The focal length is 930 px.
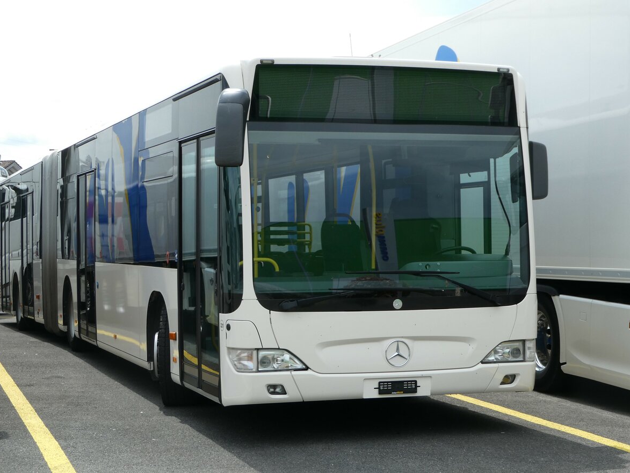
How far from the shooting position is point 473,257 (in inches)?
269

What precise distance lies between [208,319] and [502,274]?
7.46 ft

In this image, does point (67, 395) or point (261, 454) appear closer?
point (261, 454)

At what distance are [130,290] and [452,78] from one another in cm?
431

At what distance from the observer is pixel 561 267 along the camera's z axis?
344 inches

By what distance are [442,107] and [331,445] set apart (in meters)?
2.65

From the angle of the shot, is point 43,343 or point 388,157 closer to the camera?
point 388,157

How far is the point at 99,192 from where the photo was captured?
1103cm

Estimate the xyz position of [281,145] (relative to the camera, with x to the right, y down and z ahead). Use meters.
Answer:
(-0.24, -0.65, 6.64)

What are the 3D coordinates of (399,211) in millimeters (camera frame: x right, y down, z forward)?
(613, -182, 6741)

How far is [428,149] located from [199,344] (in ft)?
7.75

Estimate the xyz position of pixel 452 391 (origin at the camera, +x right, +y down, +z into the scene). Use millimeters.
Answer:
(1012, 1141, 6822)

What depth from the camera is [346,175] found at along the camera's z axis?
6.67 meters

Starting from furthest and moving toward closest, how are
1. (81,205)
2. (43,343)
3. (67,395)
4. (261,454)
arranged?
(43,343) > (81,205) > (67,395) > (261,454)

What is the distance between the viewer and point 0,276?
19.7 m

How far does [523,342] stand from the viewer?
7.01 m

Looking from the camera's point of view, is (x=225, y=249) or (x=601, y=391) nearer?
(x=225, y=249)

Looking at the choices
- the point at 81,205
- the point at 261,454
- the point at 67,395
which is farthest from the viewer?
the point at 81,205

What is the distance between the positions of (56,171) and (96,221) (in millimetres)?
3199

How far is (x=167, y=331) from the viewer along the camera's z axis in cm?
839

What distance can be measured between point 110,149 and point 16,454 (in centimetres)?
471

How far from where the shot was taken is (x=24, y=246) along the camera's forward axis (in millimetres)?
16748

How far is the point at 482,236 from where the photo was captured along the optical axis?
271 inches
